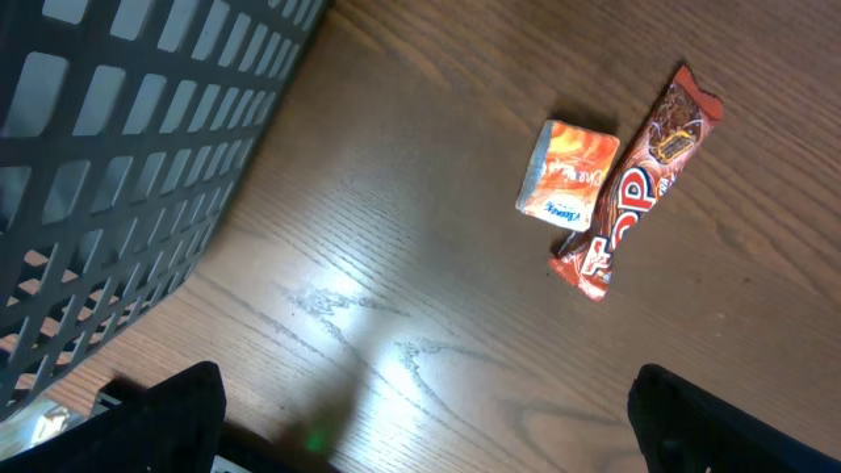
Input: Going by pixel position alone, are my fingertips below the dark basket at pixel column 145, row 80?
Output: yes
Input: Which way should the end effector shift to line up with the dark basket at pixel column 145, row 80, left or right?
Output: left
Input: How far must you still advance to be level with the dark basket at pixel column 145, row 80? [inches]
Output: 4.1
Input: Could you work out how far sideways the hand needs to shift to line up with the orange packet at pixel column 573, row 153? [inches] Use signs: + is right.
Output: 4.3
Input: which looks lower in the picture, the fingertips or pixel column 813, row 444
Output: pixel column 813, row 444
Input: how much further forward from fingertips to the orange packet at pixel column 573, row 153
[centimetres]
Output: 23.4
